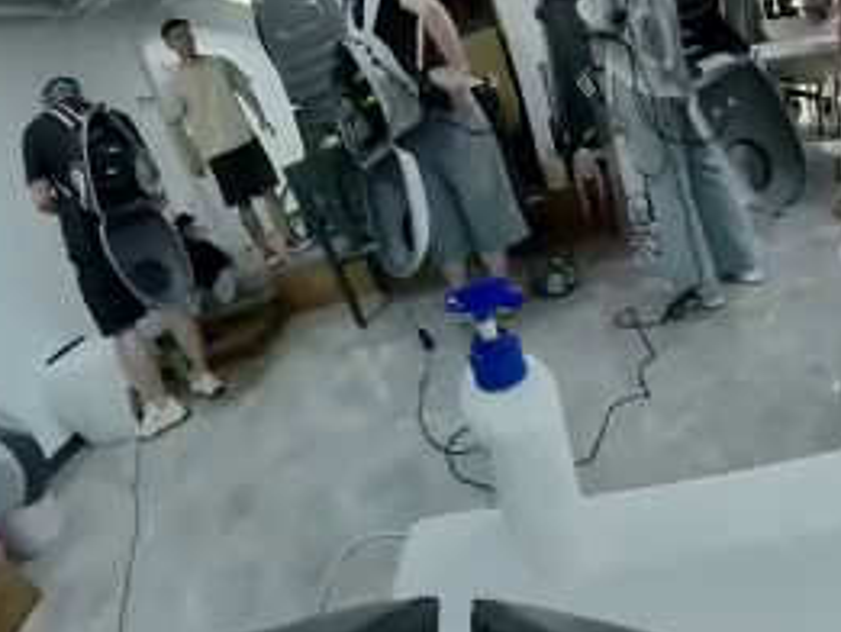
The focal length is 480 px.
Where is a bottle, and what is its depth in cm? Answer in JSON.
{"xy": [510, 388], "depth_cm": 26.5}
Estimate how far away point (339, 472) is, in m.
1.512
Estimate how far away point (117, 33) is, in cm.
285.5
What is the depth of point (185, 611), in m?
1.158
